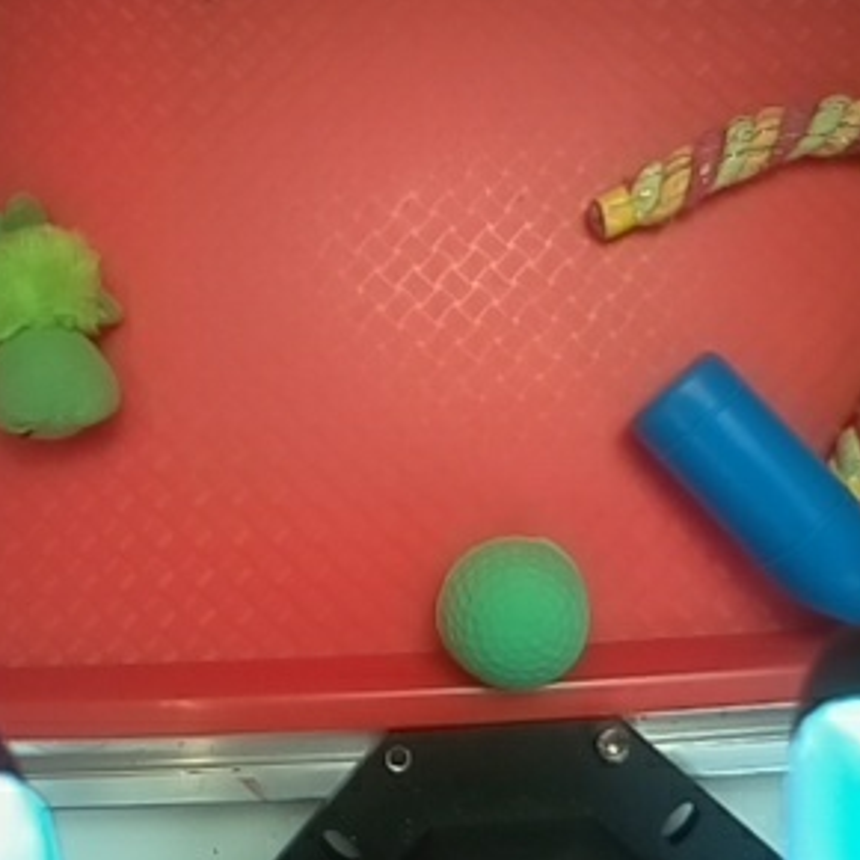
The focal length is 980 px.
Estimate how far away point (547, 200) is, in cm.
30.4
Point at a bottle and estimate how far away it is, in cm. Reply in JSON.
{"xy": [760, 487], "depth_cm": 26.1}
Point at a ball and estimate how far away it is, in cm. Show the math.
Location: (514, 612)
Endpoints: (437, 613), (588, 613)
Apparent size = 588 - 437 = 151 px
Actual size ~ 4.0 cm
Depth = focal length * actual size / apparent size = 980 * 4.0 / 151 = 26.0 cm
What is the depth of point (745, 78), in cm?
30.9
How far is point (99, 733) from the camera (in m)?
0.27
